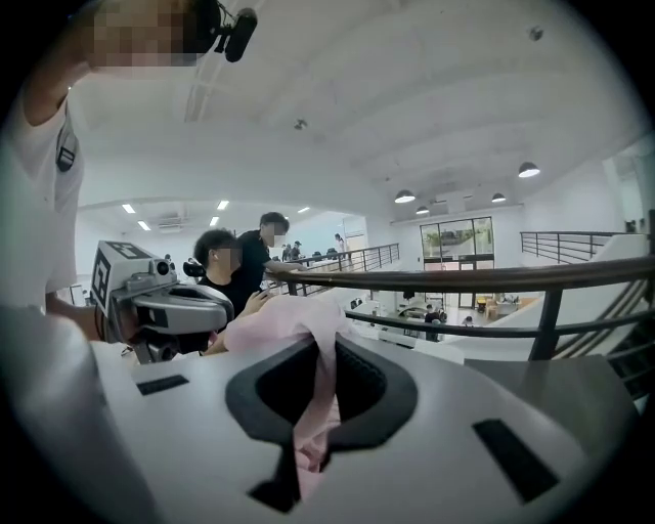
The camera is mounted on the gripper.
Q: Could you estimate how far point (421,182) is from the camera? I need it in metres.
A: 4.265 m
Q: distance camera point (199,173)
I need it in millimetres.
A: 1668 mm
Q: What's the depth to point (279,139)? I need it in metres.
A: 2.449 m
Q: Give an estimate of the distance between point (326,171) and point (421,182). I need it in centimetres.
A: 319.6 cm
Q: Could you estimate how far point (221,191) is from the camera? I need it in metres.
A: 1.964 m
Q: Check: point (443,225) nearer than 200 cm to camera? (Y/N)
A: N
